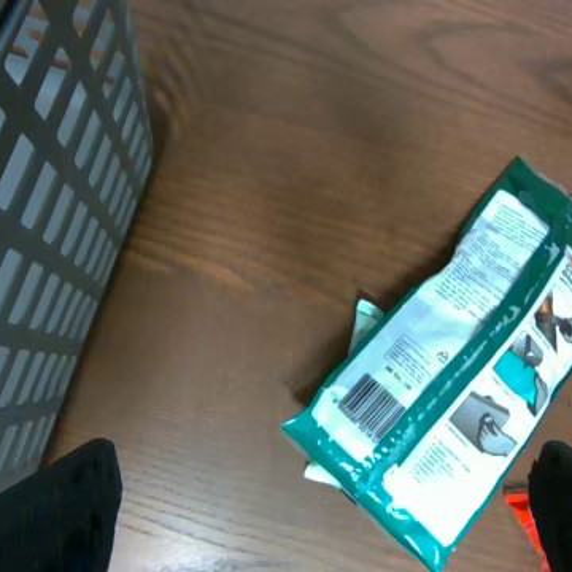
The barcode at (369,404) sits 34 cm from the camera.
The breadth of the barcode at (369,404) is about 4 cm.
